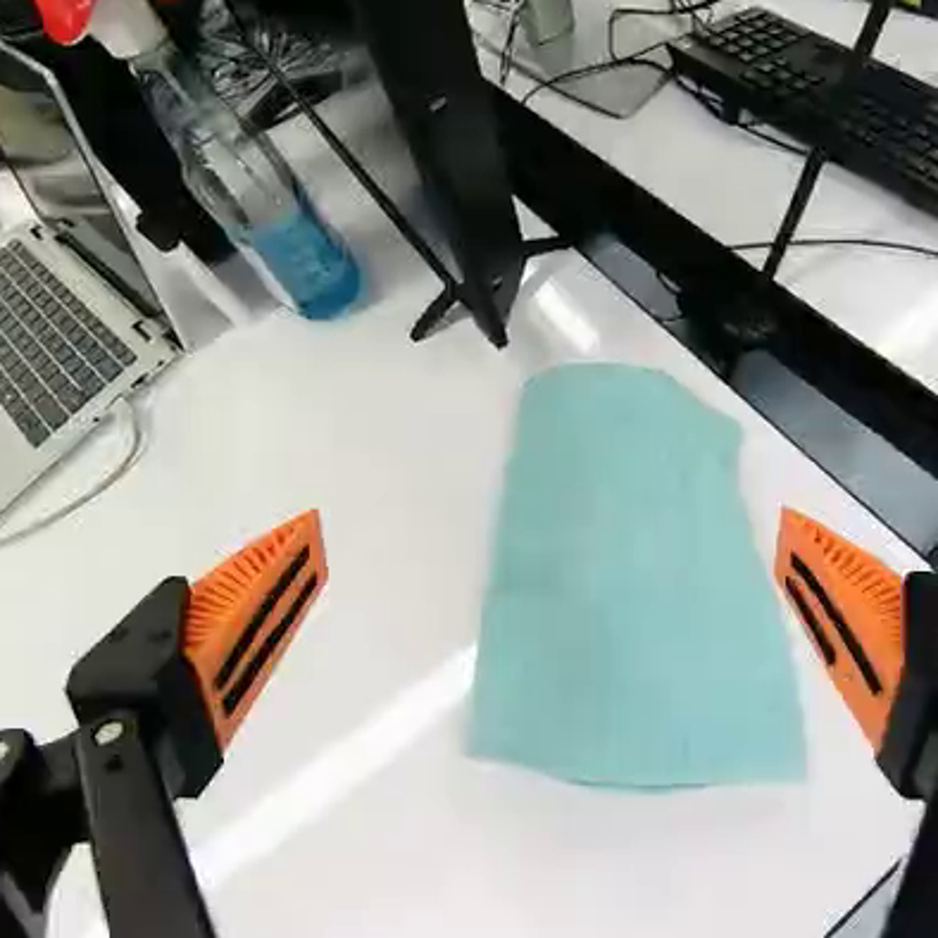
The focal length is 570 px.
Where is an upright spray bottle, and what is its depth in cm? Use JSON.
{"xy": [272, 210], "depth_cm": 39.9}
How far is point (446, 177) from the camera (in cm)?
28.4
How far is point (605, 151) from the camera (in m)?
0.535
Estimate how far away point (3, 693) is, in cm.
36.6
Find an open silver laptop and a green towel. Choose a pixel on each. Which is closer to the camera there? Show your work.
Open silver laptop: pixel (27, 332), depth ≈ 51.7 cm
Green towel: pixel (629, 593), depth ≈ 32.3 cm
Depths: 32.3 < 51.7
Closer: green towel
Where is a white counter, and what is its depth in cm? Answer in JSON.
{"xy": [353, 424], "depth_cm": 43.1}
